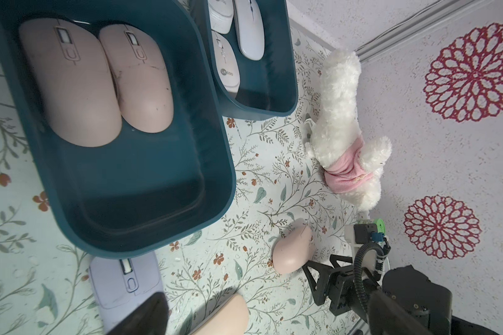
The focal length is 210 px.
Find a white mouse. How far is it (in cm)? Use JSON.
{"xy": [247, 17], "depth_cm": 36.0}
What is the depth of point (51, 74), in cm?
17.7
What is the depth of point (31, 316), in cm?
17.9
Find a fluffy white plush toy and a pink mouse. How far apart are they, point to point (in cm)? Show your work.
Fluffy white plush toy: pixel (351, 159), depth ~ 41.0 cm
Pink mouse: pixel (293, 250), depth ~ 38.5 cm
Difference across the image ~ 19.9 cm
Depth difference = 41.0 - 38.5 = 2.5 cm
Straight-line distance = sqrt(difference across the image**2 + depth difference**2) = sqrt(19.9**2 + 2.5**2) = 20.1 cm
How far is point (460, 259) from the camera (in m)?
0.550
